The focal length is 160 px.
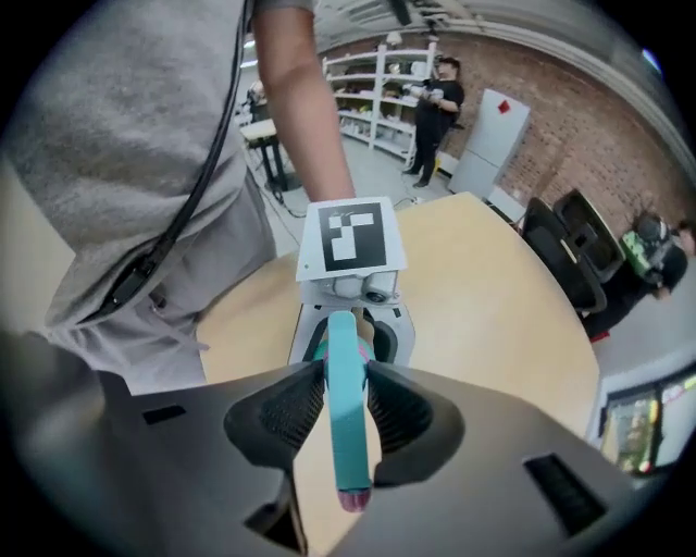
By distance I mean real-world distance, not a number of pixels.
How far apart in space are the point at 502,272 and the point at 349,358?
493 millimetres

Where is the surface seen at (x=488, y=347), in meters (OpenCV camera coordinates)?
(0.277, 0.130, 0.256)

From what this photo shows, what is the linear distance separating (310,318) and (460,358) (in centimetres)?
27.4

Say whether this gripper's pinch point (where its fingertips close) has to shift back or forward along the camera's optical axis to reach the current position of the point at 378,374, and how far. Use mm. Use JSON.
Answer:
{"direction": "back", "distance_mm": 22}

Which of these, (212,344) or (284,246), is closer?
(212,344)

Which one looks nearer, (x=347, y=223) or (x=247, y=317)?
(x=347, y=223)

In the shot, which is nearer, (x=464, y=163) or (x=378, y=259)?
(x=378, y=259)

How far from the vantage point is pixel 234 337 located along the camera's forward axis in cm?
28.8

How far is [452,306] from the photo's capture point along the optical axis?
0.301m

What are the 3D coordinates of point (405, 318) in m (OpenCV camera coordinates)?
(0.057, 0.037, 0.159)

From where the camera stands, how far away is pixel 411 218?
43.7cm

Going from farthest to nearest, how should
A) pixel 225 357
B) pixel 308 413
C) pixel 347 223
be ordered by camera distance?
1. pixel 225 357
2. pixel 347 223
3. pixel 308 413

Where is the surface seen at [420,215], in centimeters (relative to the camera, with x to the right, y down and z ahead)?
(21.0, -19.2, 44.3)

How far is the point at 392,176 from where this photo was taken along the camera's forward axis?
1994 millimetres

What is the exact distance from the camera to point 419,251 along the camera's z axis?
1.216 ft

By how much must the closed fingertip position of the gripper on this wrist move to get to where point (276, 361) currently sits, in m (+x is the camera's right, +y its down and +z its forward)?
(-0.120, 0.089, 0.158)

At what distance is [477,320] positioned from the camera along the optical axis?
0.934 feet

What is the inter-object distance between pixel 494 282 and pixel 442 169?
282.2 cm

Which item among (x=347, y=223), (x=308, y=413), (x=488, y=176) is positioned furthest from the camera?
(x=488, y=176)

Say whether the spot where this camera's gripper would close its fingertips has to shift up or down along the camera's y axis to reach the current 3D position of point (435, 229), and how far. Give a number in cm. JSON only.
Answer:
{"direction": "up", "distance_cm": 19.9}

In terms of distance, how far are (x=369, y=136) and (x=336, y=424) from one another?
3.616 meters

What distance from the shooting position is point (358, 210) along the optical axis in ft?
0.373

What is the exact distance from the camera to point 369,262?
121 millimetres

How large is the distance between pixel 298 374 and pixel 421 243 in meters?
0.396

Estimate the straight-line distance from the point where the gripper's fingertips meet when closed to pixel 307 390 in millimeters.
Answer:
29

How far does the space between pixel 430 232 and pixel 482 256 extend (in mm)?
159

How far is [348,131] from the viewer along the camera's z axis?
2.662 meters
